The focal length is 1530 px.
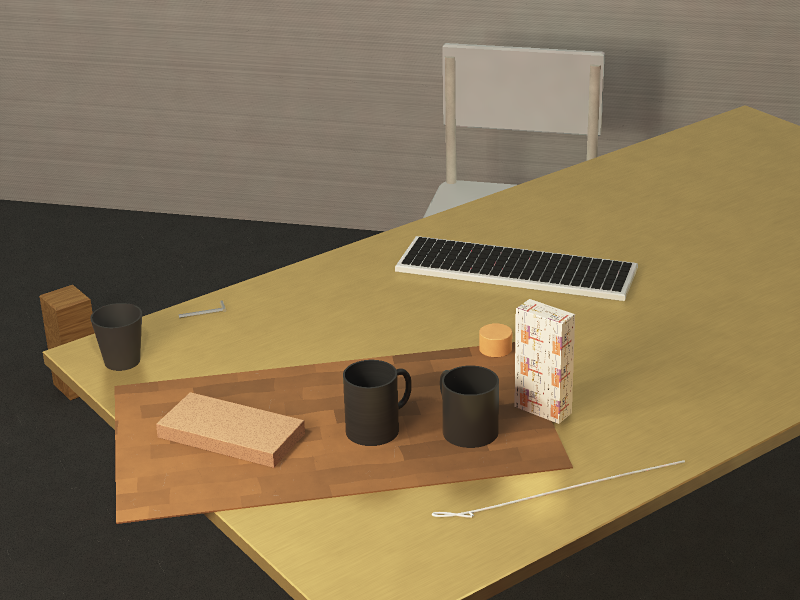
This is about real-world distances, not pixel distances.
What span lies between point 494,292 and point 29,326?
2091mm

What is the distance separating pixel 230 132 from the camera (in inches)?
192.99

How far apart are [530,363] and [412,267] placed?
524mm

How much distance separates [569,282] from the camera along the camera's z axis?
109.41 inches

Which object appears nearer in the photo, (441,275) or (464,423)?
(464,423)

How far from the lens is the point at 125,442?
2388mm

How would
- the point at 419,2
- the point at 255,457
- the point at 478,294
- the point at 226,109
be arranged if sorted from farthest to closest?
the point at 226,109 > the point at 419,2 > the point at 478,294 > the point at 255,457

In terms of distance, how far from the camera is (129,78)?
4.893m

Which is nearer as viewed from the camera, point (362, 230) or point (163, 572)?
point (163, 572)

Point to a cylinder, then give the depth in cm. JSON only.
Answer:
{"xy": [495, 340], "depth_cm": 256.7}

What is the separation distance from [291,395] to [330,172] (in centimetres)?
245.8

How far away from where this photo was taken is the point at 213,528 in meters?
3.594

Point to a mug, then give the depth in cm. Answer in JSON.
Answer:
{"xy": [373, 401], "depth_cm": 232.3}

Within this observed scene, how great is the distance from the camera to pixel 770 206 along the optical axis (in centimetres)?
307.3

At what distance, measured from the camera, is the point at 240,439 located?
2340 mm

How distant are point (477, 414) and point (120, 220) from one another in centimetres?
296.8

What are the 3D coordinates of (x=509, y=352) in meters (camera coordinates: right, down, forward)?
(0.186, 0.089, 2.591)

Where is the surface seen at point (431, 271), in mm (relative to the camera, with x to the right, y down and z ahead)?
(59, -53, 2842)

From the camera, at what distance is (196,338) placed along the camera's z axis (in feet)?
8.761
